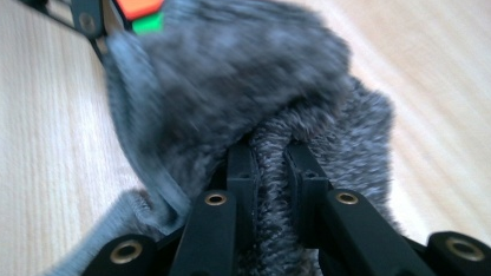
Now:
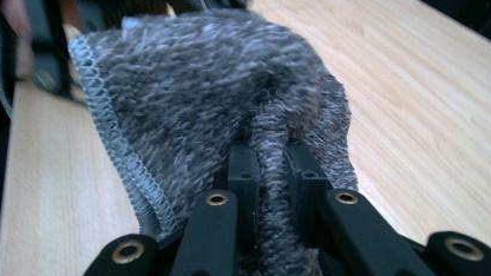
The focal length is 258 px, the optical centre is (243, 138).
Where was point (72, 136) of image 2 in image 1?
[35, 32]
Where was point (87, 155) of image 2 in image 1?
[58, 61]
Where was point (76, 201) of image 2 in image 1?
[41, 124]
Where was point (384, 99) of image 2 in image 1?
[481, 14]
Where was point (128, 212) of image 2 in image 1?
[114, 146]
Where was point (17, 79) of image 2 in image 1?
out of view
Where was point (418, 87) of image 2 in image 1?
out of view
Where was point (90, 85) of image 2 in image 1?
moved
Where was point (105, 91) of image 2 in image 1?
moved
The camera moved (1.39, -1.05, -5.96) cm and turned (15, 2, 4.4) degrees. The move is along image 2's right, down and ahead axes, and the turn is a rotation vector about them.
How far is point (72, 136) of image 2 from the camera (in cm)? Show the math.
Match in image 1: (35, 32)
Lens distortion: small
Corrected for the turn = (35, 32) rotated by (-15, -2, -4.4) degrees = (28, 118)
Parallax in x = 28 - 72 = -44 px
Pixels from centre = 28 - 243 = -215 px
Depth = (focal length * move right - pixels from centre * move ahead) / parallax = (258 * 1.39 - (-215) * (-5.96)) / (-44) = (358.62 - 1281.4) / (-44) = -922.78 / (-44) = 21.0 cm
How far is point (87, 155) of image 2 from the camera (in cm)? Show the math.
Match in image 1: (58, 61)
Lens distortion: small
Corrected for the turn = (58, 61) rotated by (-15, -2, -4.4) degrees = (48, 144)
Parallax in x = 48 - 87 = -39 px
Pixels from centre = 48 - 243 = -195 px
Depth = (focal length * move right - pixels from centre * move ahead) / parallax = (258 * 1.39 - (-195) * (-5.96)) / (-39) = (358.62 - 1162.2) / (-39) = -803.58 / (-39) = 20.6 cm
